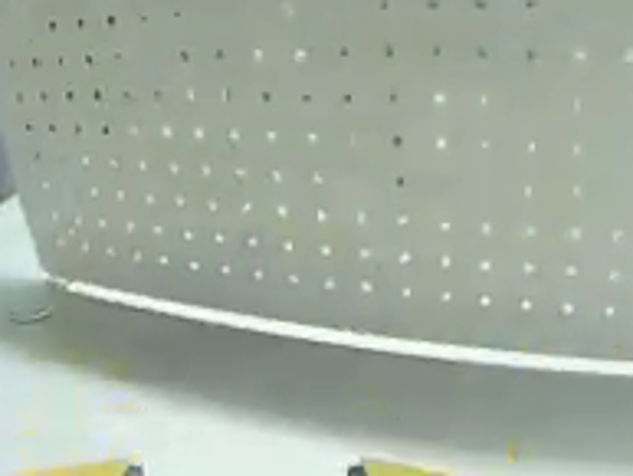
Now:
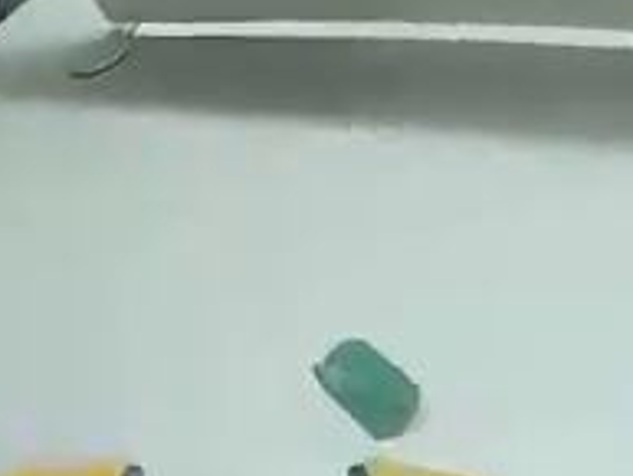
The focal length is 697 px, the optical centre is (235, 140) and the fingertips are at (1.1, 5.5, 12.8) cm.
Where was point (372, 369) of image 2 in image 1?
out of view
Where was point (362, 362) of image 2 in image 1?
out of view
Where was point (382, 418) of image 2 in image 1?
out of view
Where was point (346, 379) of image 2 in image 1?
out of view
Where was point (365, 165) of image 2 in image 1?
[261, 453]
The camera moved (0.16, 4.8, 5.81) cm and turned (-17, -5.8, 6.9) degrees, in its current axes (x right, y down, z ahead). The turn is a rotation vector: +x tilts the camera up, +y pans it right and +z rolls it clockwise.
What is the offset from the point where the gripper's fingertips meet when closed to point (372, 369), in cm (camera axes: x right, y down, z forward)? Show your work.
Match in image 1: out of view, so can't triangulate
Estimated depth: about 24.3 cm
Right of the camera: about 5.0 cm
Down from the camera: about 8.4 cm
From the fingertips = (right, down, depth) - fingertips = (5.0, 8.4, 24.3) - (1.1, 5.5, 12.8) = (3.9, 2.9, 11.5) cm
Between the fingers? no
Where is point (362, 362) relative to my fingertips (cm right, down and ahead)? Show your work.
Match in image 1: out of view, so can't triangulate
Estimated depth: about 24.7 cm
Right of the camera: about 4.7 cm
Down from the camera: about 8.3 cm
From the fingertips = (right, down, depth) - fingertips = (4.7, 8.3, 24.7) - (1.1, 5.5, 12.8) = (3.6, 2.8, 11.9) cm
Between the fingers? no
